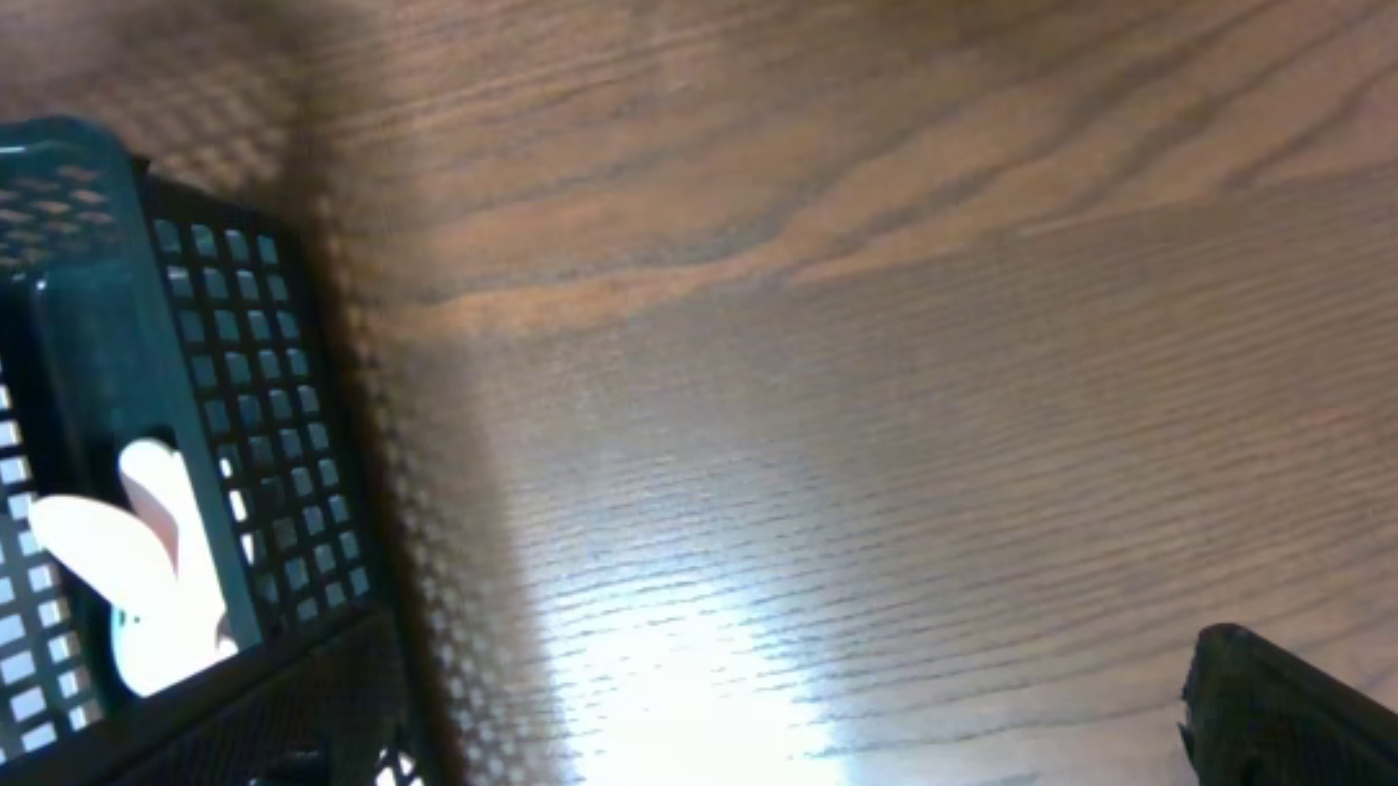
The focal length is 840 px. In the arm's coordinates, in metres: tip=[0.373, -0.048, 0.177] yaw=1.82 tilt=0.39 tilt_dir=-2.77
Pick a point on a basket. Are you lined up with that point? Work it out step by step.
Basket: at (148, 296)
Going straight down, the gripper lands at: (815, 453)
Error right in the picture: about -0.161 m
Error up in the picture: about 0.049 m
Picture right, in the arm's axes = (cos(yaw), sin(yaw)) = (cos(1.82), sin(1.82)) = (-0.247, 0.969)
Picture up, in the arm's axes = (-sin(yaw), cos(yaw)) = (-0.969, -0.247)
Move = error right * picture right + error up * picture up = -0.161 * (-0.247, 0.969) + 0.049 * (-0.969, -0.247) = (-0.008, -0.168) m
Goal = tip + move = (0.373, -0.048) + (-0.008, -0.168) = (0.365, -0.216) m
Length of the move = sqrt((-0.008)^2 + (-0.168)^2) = 0.168 m
Lined up (within 0.02 m)? 0.168 >= 0.02, so no
